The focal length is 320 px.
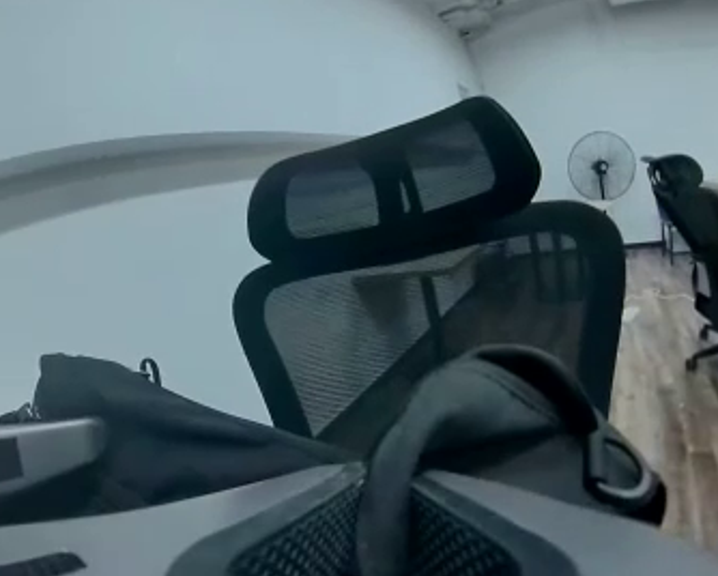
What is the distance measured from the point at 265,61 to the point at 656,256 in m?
3.68

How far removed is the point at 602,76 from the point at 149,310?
420.6 cm

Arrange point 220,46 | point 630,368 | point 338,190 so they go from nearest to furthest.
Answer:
point 338,190, point 220,46, point 630,368

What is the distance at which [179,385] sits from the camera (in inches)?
39.77

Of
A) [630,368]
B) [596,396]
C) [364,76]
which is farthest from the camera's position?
[364,76]

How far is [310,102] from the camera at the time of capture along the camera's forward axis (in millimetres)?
1406

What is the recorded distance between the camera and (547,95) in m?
2.92

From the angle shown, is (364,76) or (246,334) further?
(364,76)

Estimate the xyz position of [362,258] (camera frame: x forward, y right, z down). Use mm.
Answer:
(404, 4, -37)

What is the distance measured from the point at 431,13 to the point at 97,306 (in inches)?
140.09

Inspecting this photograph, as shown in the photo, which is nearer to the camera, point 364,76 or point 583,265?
point 583,265

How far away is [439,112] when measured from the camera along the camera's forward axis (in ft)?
1.19

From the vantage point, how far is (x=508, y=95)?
315.1 centimetres

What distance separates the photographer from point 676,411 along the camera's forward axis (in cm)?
92.6

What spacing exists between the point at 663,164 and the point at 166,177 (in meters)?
1.83

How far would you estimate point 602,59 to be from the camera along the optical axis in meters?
2.45

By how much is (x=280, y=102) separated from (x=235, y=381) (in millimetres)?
1156

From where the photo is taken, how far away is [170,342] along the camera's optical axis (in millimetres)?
1009

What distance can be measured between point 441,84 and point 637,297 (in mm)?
2361

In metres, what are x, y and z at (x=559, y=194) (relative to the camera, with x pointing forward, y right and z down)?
(3.164, 2.205, -1.069)

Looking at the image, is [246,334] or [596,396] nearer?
[596,396]

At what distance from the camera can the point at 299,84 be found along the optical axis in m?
1.36

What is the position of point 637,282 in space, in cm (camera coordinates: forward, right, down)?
(213.7, 227.6, -7.9)
